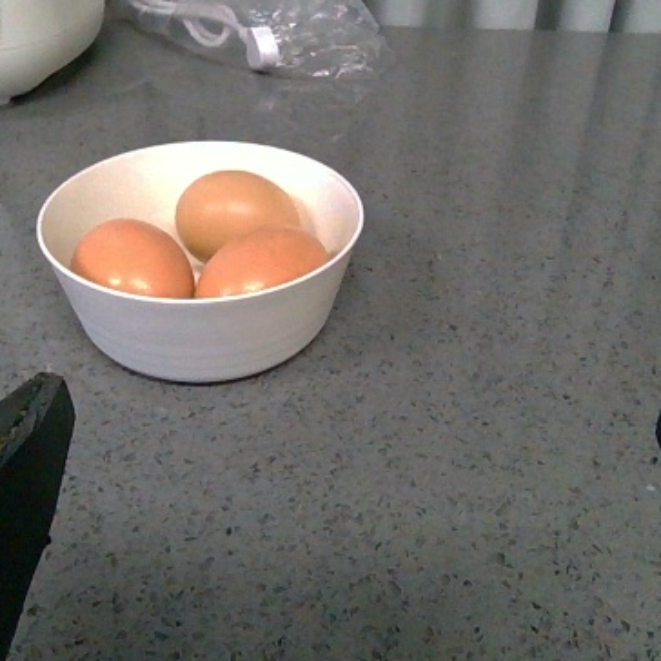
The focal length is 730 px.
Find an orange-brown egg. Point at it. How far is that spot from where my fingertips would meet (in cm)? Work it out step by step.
Where the fingertips would meet: at (350, 396), depth: about 10.0 cm
Orange-brown egg: at (133, 256), depth: about 24.8 cm
Forward = object depth - fingertip depth = 24.8 - 10.0 = 14.8 cm
Right of the fingertips: about -6.3 cm
Down from the fingertips: about -1.5 cm
Straight-line distance = sqrt(forward^2 + right^2 + down^2) = sqrt(14.8^2 + (-6.3)^2 + (-1.5)^2) = 16.2 cm
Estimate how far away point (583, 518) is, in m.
0.21
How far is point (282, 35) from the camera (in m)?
0.54
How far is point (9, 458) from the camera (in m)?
0.08
